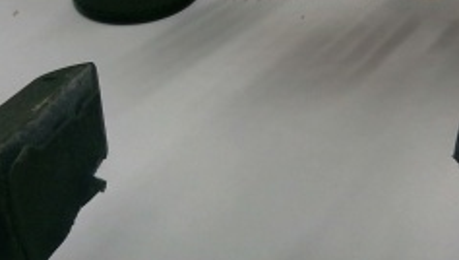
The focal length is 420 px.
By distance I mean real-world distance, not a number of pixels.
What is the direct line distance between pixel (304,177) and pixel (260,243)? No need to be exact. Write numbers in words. three centimetres
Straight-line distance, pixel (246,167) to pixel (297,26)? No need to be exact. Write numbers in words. eleven centimetres
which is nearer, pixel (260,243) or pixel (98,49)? pixel (260,243)
